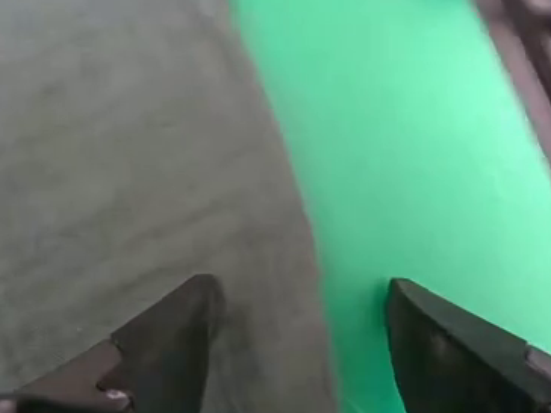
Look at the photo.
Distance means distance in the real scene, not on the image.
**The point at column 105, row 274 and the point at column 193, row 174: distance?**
roughly 1.2 inches

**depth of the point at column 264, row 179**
It's roughly 4.7 inches from the lens.

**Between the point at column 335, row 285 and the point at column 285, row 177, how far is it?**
My estimate is 1.1 inches.

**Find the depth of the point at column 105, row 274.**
Maybe 4.4 inches.

